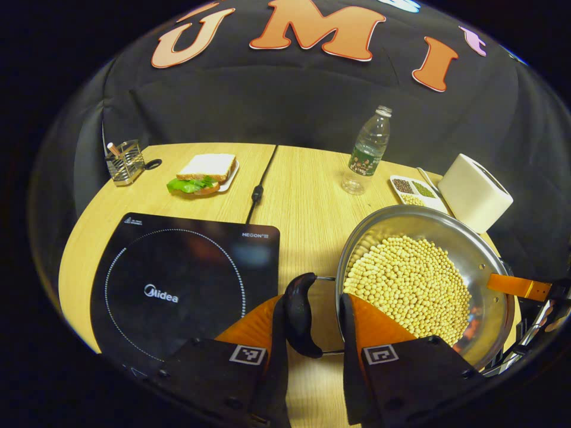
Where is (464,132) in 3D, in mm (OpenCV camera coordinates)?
(739, -412, 458)

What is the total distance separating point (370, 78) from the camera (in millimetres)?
402

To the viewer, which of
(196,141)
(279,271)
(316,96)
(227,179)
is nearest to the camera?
(279,271)

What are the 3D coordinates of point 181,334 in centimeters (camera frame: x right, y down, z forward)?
(-12.0, 14.5, 14.3)

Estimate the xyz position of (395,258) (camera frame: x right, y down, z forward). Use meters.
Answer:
(0.141, 0.067, 0.212)

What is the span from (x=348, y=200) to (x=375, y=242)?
207 millimetres

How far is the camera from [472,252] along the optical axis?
18.0cm

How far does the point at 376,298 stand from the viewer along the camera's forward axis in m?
0.170

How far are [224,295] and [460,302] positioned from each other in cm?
31.9

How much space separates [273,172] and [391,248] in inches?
13.40

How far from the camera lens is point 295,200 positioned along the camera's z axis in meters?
0.390

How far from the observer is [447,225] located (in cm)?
20.8

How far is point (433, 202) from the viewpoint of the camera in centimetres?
41.2

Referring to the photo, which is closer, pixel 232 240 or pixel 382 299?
pixel 382 299

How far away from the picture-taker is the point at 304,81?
42.9cm

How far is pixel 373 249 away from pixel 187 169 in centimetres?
39.7

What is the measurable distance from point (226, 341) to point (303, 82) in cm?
62.8

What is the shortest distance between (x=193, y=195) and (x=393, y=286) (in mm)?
404

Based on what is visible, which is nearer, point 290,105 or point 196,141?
point 290,105

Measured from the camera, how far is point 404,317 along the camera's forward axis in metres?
0.152

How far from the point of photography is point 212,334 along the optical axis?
0.497ft

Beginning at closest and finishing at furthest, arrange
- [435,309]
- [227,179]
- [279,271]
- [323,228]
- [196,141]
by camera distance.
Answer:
1. [435,309]
2. [279,271]
3. [323,228]
4. [227,179]
5. [196,141]

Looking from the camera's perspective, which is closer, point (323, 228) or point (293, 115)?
point (323, 228)
